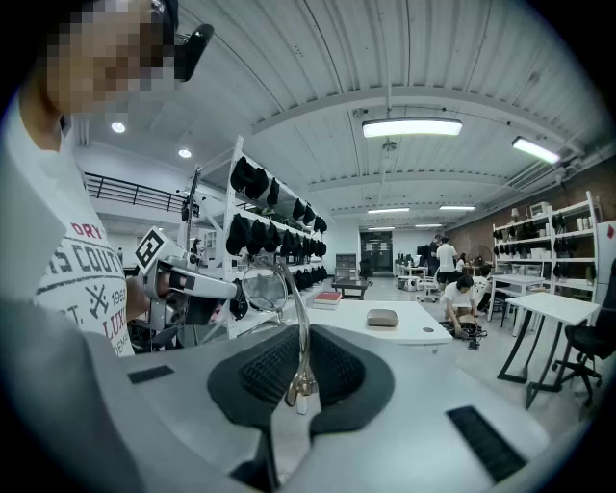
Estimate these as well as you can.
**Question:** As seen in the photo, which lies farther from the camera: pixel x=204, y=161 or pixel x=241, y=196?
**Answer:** Pixel x=204, y=161

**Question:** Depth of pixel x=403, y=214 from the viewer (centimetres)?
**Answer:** 454 cm

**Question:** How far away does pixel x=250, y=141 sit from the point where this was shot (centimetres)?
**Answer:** 182 cm

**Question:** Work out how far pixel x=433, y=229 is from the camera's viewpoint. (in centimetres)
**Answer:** 439 cm

